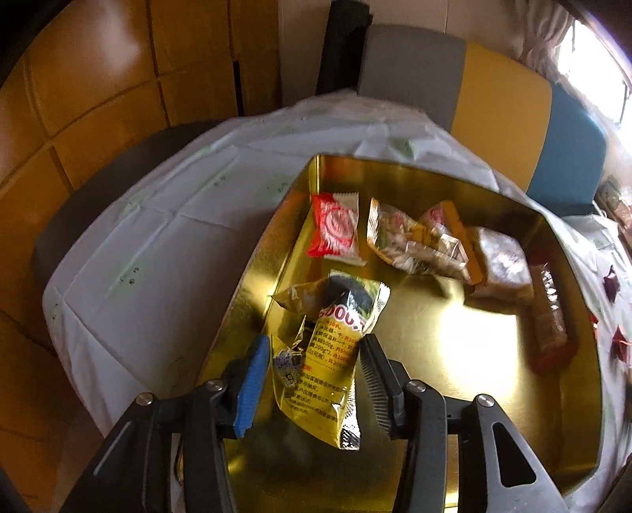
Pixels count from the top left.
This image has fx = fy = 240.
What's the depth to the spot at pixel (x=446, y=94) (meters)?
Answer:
Looks like 0.582 m.
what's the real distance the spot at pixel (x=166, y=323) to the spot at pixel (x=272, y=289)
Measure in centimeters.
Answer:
Estimated: 9.3 cm.
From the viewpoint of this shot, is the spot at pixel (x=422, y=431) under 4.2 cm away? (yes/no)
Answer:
no
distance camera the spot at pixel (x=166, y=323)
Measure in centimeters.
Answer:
That's 16.7 cm.
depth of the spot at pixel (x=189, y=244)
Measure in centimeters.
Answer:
It's about 21.9 cm away.
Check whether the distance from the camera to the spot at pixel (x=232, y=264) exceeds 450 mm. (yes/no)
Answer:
no
